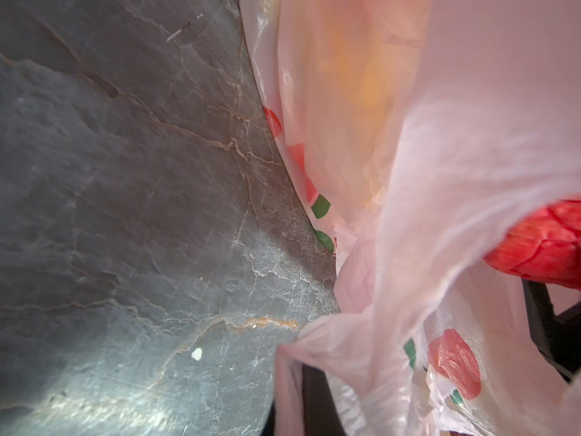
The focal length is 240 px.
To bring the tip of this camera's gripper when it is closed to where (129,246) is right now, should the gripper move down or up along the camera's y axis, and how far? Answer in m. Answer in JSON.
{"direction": "up", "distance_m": 0.039}

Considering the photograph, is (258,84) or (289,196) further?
(289,196)

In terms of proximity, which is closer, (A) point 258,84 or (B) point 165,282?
(B) point 165,282

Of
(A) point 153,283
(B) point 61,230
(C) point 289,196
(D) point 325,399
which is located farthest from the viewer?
(C) point 289,196

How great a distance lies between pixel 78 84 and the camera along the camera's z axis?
0.095m

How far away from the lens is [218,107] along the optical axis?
134 millimetres

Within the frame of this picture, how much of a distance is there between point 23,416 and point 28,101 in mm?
102

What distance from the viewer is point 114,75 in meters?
0.102

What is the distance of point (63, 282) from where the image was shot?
9.6 cm

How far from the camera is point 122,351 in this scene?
11.2cm

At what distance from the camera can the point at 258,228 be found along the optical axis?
0.158 m

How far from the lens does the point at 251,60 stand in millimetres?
145

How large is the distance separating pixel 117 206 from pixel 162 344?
6.5 centimetres

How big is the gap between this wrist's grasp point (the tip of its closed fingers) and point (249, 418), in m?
0.107

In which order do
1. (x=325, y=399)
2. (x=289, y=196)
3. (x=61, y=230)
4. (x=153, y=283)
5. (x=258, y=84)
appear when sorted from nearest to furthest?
1. (x=325, y=399)
2. (x=61, y=230)
3. (x=153, y=283)
4. (x=258, y=84)
5. (x=289, y=196)

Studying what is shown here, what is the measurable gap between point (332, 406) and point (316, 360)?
0.019 metres

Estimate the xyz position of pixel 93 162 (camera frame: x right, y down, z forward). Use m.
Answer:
(-0.076, -0.020, 0.099)

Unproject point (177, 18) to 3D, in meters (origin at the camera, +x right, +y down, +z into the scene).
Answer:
(-0.052, -0.086, 0.116)

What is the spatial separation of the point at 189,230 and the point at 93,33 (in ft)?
0.267

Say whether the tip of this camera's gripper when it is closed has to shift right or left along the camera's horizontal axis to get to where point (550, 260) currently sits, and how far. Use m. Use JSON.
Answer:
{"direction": "right", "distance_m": 0.106}

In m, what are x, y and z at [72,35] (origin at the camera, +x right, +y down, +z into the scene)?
(-0.079, -0.062, 0.093)

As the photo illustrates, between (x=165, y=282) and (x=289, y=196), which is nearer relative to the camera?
(x=165, y=282)

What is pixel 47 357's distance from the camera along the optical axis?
3.74 inches

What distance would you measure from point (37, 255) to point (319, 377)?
105 mm

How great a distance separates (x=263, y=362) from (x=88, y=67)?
17.3cm

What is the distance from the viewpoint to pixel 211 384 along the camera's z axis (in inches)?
5.67

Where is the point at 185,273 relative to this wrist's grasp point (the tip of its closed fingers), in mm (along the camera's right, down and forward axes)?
(-57, -24, 34)
